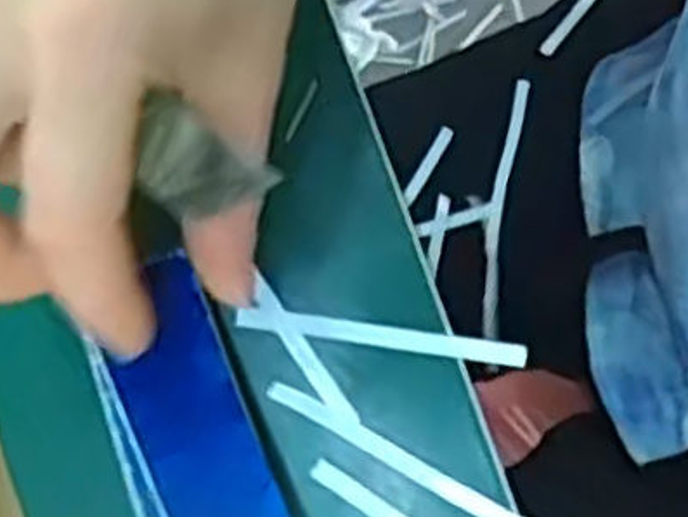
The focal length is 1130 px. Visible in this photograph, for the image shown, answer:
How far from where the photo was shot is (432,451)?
1.004 feet

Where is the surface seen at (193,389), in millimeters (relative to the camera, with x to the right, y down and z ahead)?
(-36, 31, 279)

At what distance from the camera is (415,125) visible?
1.686ft

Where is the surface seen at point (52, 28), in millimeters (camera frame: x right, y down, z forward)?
(-54, -43, 212)

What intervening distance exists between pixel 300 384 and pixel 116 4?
12.8cm

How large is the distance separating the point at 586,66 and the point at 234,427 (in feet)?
0.94

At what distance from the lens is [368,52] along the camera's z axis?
105.6cm

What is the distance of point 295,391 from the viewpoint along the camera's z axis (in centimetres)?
30.6

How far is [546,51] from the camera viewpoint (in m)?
0.51

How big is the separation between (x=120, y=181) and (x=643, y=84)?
0.888 feet

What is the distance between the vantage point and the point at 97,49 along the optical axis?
21.4cm

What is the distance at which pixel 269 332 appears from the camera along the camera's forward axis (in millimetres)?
311

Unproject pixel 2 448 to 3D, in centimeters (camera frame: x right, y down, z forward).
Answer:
(-8.8, 4.8, 31.1)

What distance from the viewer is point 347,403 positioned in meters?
0.31

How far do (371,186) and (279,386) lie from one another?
0.196 ft

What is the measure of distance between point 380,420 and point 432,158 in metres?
0.22

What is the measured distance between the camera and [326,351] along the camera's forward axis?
30.8cm
